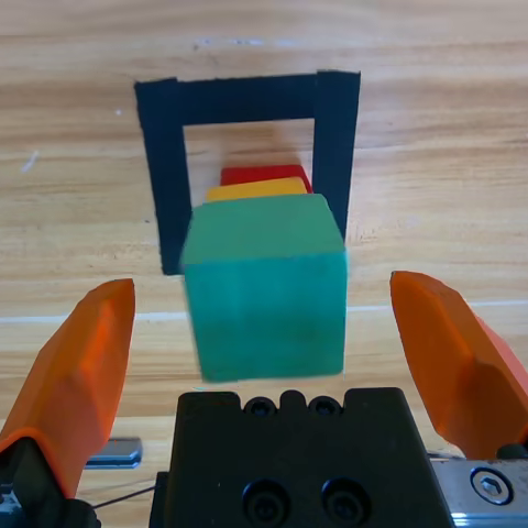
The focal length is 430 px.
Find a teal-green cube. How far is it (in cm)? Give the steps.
Pixel: (263, 259)
Endpoints: (186, 293), (347, 282)
Size in pixels = √((347 − 186)² + (293 − 282)²) = 161 px
Actual size ≈ 4.2 cm
Depth = focal length × actual size / size in pixels = 430 × 4.2 / 161 = 11.2 cm
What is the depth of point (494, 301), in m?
0.256
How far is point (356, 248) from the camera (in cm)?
23.8
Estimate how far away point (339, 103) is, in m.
0.200
